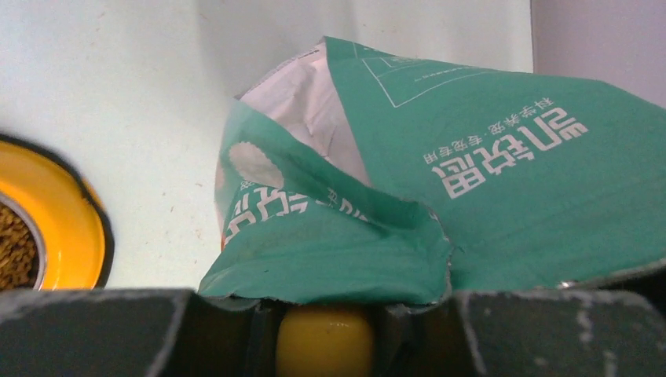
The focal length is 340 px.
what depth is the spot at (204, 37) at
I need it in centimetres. 36.8 cm
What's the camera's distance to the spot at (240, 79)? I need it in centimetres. 38.5 cm
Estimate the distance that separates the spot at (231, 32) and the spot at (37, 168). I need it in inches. 9.1 in
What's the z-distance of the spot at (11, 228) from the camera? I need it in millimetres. 293 mm
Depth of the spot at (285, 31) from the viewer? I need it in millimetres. 404 mm
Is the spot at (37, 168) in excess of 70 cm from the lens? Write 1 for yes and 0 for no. 0
